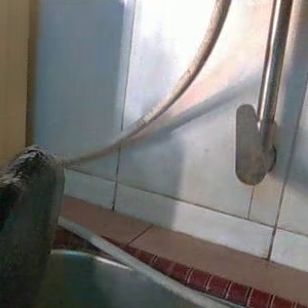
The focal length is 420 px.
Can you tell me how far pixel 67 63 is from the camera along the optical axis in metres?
0.49

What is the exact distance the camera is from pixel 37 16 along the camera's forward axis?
0.49 meters

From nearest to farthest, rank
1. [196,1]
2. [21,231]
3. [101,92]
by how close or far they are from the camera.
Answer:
[21,231]
[196,1]
[101,92]

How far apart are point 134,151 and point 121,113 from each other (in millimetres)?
45

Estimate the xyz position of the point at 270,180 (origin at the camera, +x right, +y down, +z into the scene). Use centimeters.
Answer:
(11.6, 2.6, 41.4)

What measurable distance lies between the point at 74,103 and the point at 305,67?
26.3 centimetres

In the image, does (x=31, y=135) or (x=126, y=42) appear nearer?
(x=126, y=42)

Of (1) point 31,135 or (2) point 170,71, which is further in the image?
(1) point 31,135

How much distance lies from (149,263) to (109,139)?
152 mm

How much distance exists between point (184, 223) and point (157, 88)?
15.1cm

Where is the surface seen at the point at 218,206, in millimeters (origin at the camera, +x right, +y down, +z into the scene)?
(68, 56, 443)

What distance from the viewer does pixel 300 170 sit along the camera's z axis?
39.9 centimetres

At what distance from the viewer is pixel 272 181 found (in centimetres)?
41.3

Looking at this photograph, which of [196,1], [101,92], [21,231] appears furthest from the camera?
[101,92]

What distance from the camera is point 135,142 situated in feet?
1.54

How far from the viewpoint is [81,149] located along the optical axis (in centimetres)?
50.3

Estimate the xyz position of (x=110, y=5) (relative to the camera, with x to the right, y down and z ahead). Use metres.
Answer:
(-0.048, -0.164, 0.454)

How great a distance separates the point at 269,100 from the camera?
369 millimetres

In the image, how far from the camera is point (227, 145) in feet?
1.39

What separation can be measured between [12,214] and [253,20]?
0.37 m

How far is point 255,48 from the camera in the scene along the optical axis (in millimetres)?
393

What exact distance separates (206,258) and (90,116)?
20.8 cm

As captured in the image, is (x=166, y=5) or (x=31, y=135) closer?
(x=166, y=5)
